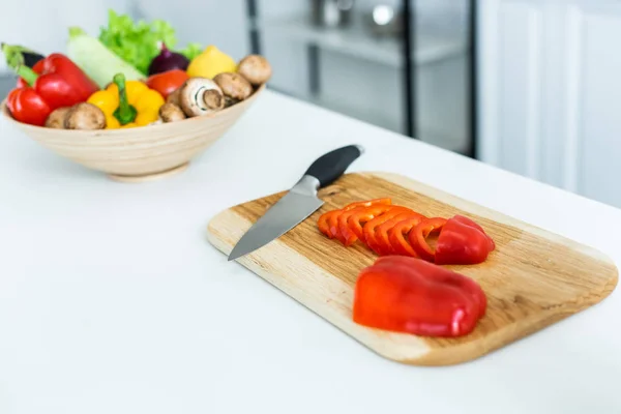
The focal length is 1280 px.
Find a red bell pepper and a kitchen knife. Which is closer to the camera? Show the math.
Red bell pepper: at (417, 298), depth ≈ 109.0 cm
Kitchen knife: at (297, 201), depth ≈ 132.2 cm
Depths: 109.0 < 132.2
Closer to the camera: red bell pepper
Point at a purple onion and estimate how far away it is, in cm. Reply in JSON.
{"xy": [168, 61], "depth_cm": 157.0}
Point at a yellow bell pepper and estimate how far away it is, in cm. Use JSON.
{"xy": [127, 104], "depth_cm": 143.1}
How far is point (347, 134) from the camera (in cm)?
158.8
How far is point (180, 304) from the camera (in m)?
1.191
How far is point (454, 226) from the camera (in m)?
1.181
